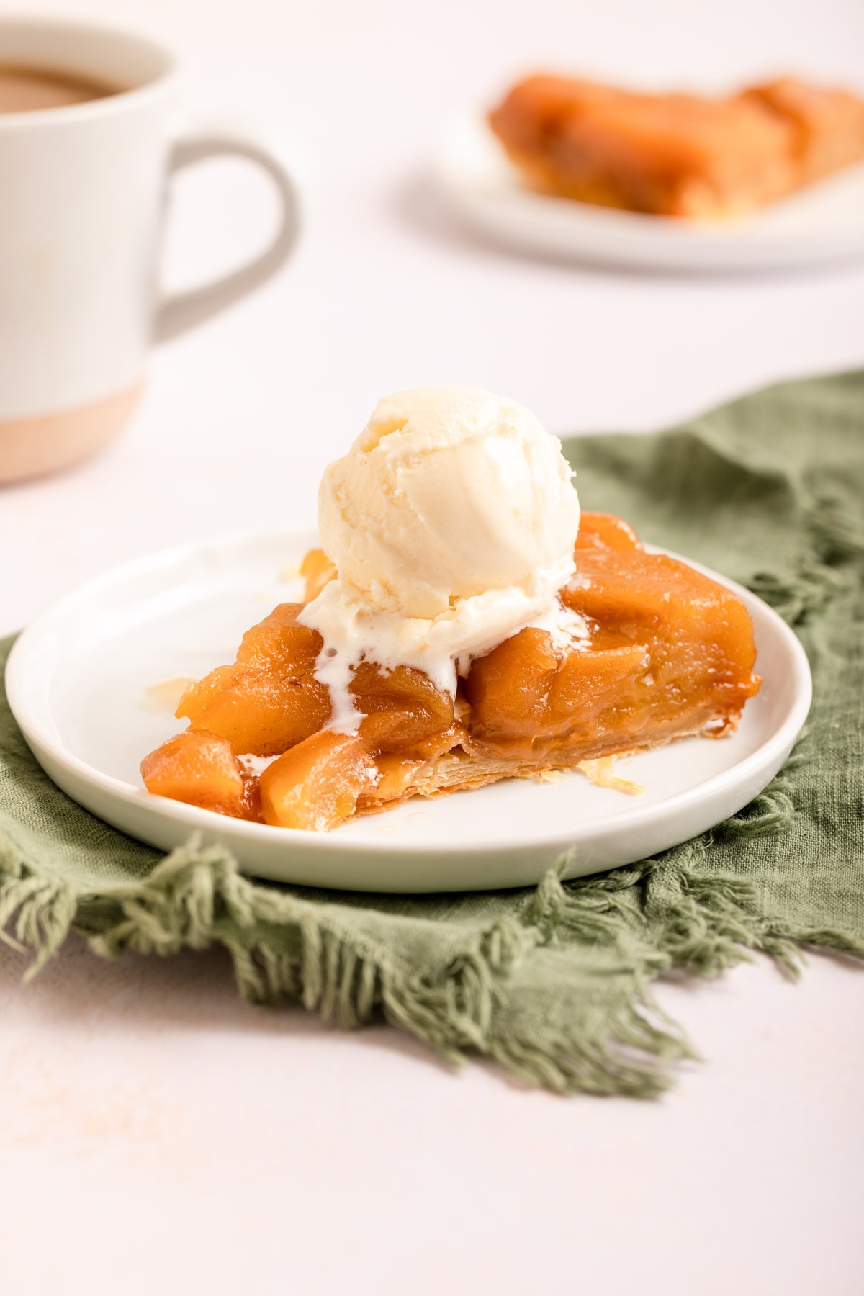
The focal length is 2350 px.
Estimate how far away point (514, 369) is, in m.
0.737
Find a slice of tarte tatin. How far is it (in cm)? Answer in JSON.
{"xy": [494, 711], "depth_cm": 46.3}
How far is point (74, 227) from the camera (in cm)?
56.9
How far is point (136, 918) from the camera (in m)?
0.408
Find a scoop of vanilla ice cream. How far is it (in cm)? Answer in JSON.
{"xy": [441, 538], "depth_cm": 46.3}
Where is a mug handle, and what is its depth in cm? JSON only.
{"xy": [257, 268], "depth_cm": 63.6}
